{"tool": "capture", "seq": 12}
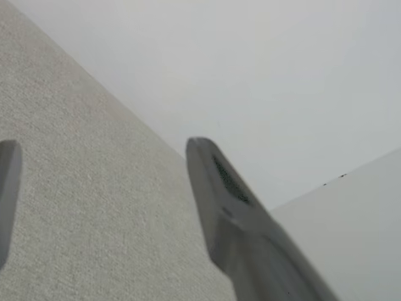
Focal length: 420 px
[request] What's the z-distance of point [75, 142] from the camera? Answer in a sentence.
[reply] The distance between the lens and point [75, 142] is 31.4 centimetres.
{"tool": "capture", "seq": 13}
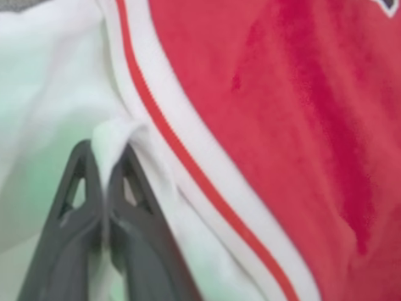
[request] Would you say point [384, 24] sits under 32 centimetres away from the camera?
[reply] yes
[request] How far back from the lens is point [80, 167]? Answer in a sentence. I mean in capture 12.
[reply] Point [80, 167] appears at a camera distance of 30.1 centimetres.
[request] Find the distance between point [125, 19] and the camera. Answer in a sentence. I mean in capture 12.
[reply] Point [125, 19] lies at roughly 54.7 centimetres from the camera.
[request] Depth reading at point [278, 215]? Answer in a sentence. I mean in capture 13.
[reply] Relative to the camera, point [278, 215] sits at a depth of 11.8 centimetres.
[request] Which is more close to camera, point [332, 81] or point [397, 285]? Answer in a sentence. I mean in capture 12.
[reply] Between point [332, 81] and point [397, 285], the one closer to the camera is point [332, 81].
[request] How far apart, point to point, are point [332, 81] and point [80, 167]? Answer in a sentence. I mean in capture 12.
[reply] The estimated distance from point [80, 167] to point [332, 81] is 49.3 centimetres.
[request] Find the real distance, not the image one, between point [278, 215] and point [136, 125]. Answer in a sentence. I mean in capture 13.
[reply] The distance separating point [278, 215] and point [136, 125] is roughly 4.5 centimetres.
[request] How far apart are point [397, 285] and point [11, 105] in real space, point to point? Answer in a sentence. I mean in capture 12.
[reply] Going straight from point [397, 285] to point [11, 105] covers 110.9 centimetres.
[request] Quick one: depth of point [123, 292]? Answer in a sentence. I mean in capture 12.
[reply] The distance from the camera to point [123, 292] is 27.4 centimetres.
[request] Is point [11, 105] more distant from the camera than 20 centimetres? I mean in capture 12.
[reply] yes
